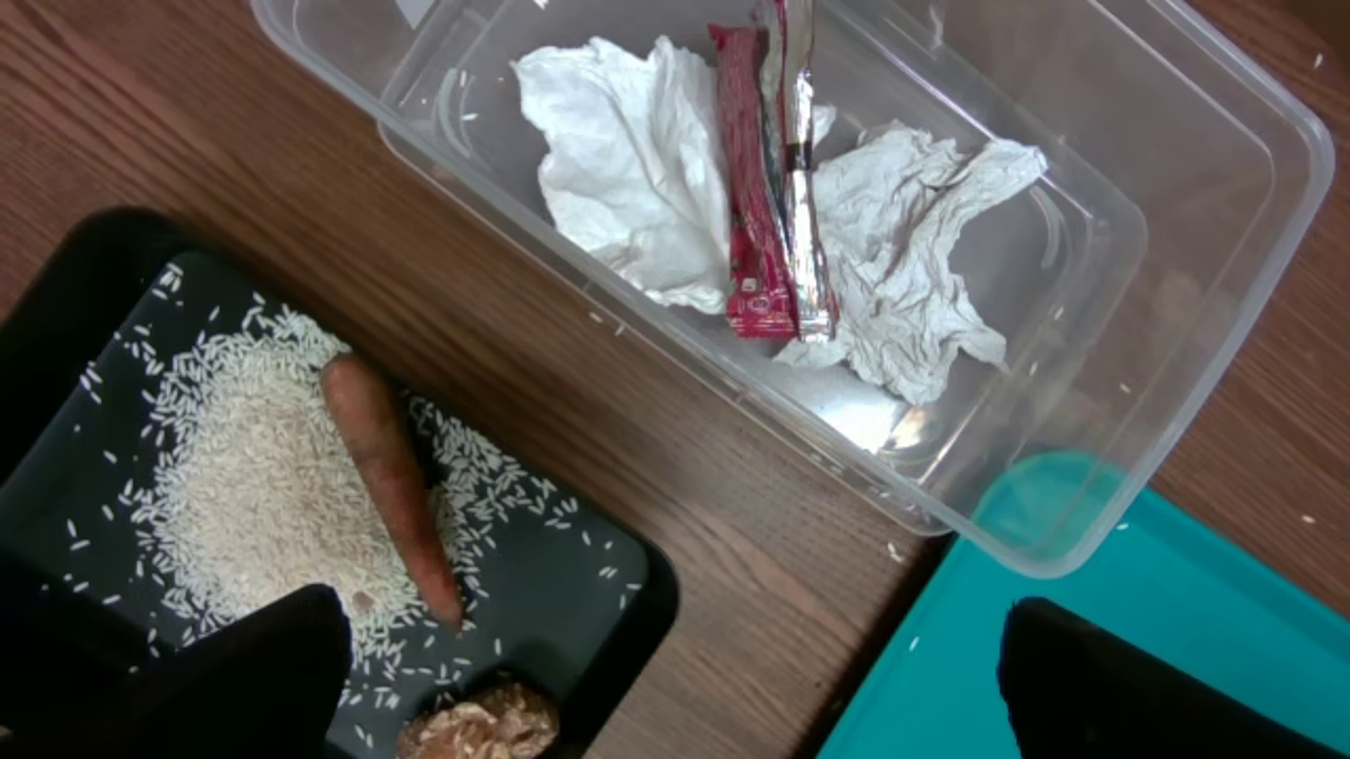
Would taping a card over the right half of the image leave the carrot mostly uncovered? Yes
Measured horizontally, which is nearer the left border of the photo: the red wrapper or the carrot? The carrot
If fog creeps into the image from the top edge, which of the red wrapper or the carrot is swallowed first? The red wrapper
